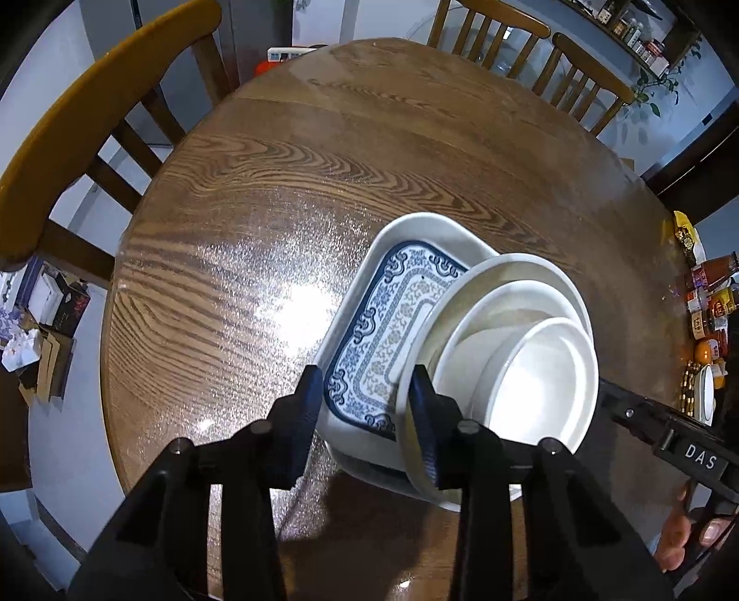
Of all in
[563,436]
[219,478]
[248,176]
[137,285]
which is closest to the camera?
[219,478]

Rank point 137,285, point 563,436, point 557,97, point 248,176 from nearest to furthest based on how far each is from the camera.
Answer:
point 563,436 → point 137,285 → point 248,176 → point 557,97

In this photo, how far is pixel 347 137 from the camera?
0.837 feet

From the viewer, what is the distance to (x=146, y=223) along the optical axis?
0.636 ft

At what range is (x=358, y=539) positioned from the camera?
6.05 inches

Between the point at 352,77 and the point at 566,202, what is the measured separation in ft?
1.09

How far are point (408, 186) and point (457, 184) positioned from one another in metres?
0.06

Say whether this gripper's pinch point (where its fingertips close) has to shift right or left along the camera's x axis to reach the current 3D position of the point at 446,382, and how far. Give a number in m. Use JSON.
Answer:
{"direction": "right", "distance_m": 0.032}

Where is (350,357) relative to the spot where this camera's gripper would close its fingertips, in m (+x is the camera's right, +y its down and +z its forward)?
(-0.011, -0.005, 0.019)

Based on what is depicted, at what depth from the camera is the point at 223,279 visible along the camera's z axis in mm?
194

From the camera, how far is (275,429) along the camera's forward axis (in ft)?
0.25

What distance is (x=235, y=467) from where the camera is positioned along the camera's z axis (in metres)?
0.06

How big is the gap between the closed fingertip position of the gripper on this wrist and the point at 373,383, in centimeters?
2.2

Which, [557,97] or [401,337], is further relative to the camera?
[557,97]

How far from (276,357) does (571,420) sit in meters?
0.19

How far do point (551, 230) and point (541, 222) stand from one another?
0.02m

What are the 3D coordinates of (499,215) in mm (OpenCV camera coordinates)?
(130, -89, 257)

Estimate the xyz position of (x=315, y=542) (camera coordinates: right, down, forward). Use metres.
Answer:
(-0.040, 0.173, 0.148)

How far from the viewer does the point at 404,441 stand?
0.357 feet

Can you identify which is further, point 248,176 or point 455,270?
point 248,176

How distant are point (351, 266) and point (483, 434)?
16.4cm

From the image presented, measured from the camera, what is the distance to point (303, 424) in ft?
0.27

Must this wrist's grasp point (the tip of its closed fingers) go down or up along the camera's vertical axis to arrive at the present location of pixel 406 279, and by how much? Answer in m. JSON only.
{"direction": "up", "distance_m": 0.047}

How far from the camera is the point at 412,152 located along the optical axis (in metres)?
0.26

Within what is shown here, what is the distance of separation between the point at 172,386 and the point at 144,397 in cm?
3.1

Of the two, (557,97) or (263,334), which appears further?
(557,97)

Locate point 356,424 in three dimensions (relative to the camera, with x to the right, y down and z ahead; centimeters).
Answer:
(-0.8, 6.8, 14.7)
